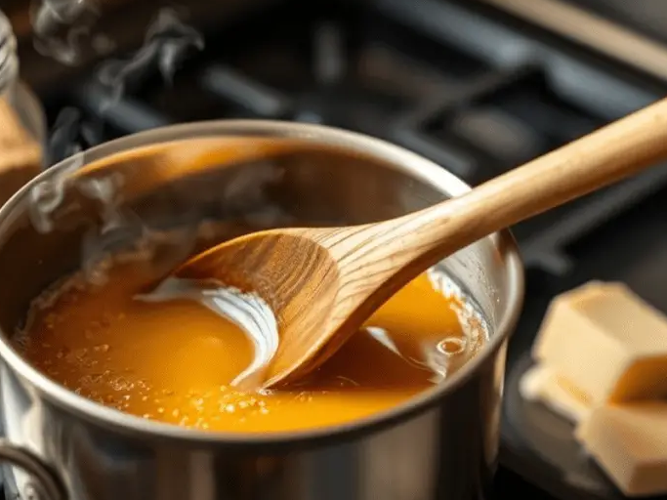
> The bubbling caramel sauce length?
It's about 138 mm long.
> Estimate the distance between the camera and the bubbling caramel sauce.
Its depth is about 670 mm.
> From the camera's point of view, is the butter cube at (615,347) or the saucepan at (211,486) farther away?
The butter cube sits farther back.
